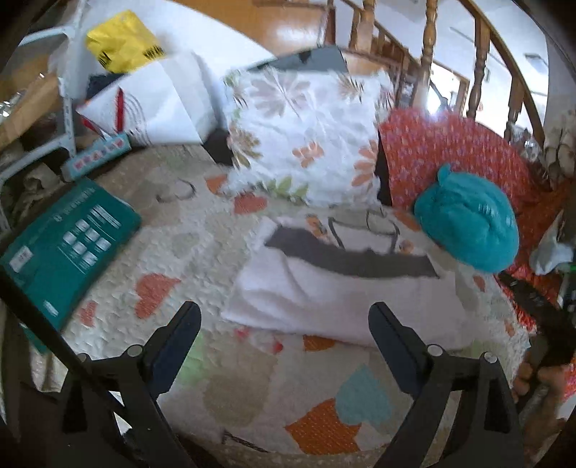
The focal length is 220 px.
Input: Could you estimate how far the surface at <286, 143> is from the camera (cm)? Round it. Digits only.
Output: 52
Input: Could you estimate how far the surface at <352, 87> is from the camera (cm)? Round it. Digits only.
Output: 45
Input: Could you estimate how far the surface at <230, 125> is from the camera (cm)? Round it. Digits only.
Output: 58
